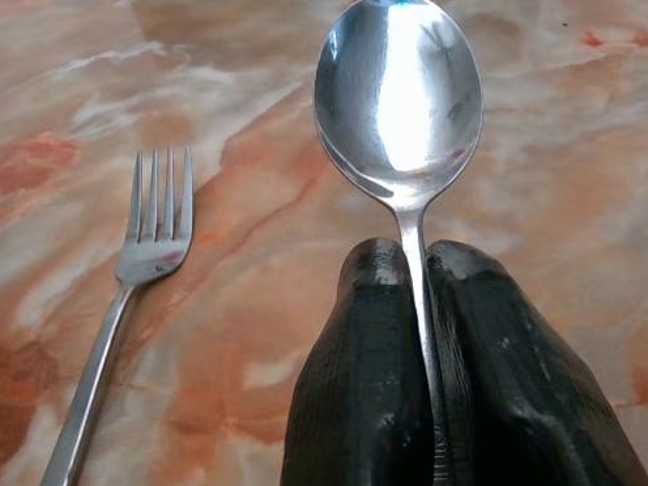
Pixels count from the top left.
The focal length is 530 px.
Which object lies further away from the lens, pixel x=71, y=322 or the silver spoon located at x=399, y=88?

pixel x=71, y=322

Quick check: how far is pixel x=34, y=8 from the silver spoon located at x=399, y=88? (Unit: inches)

14.2 in

Of pixel x=613, y=306 and pixel x=319, y=191, which has the smaller depth?

pixel x=613, y=306

